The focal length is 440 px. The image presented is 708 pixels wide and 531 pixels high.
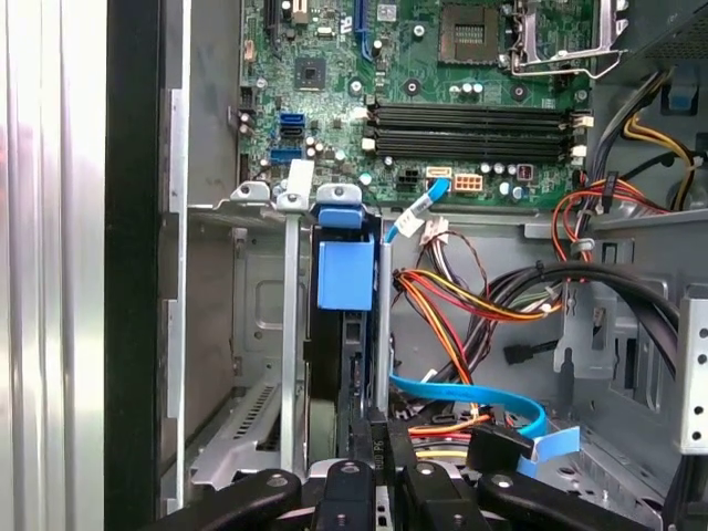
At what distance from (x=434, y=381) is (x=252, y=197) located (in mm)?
153

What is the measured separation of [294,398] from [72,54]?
12.45 inches

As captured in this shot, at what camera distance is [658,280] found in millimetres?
230

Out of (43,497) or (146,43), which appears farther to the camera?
(43,497)

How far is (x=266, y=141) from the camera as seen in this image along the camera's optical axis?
30.5cm

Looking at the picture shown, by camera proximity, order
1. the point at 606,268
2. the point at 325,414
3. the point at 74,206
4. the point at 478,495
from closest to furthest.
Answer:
the point at 478,495 < the point at 325,414 < the point at 606,268 < the point at 74,206

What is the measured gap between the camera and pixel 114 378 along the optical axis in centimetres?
15.5

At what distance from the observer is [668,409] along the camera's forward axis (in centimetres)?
22.2

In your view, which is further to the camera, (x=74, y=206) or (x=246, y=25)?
(x=74, y=206)

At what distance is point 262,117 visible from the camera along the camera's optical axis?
0.305 metres

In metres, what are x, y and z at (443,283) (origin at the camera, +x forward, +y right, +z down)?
(0.253, 0.051, 0.007)

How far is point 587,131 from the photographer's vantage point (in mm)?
312

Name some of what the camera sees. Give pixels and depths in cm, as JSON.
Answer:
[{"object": "disk", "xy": [344, 290], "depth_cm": 17.0}]

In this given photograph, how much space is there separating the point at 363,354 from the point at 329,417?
2.9 centimetres

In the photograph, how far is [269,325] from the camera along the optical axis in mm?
327

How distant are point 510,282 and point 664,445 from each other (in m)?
0.116

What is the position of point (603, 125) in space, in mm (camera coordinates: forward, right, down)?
(313, 180, -105)

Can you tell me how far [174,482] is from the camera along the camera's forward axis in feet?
0.540
